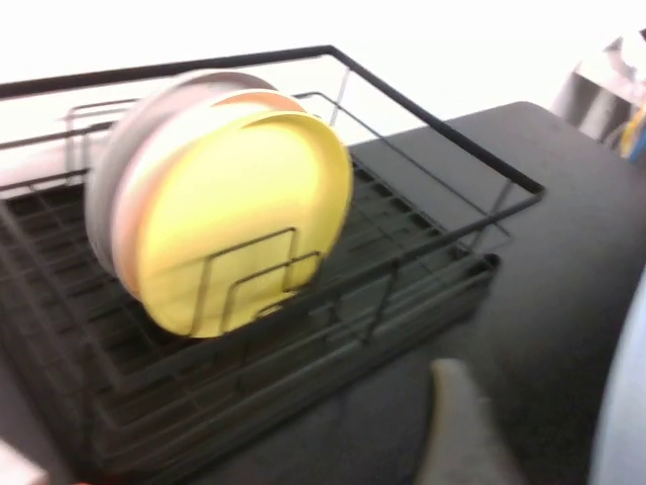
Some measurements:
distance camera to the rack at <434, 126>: 63.3 centimetres
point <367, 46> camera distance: 75.8 centimetres
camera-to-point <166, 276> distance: 43.0 centimetres
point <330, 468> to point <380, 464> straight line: 3.8 centimetres
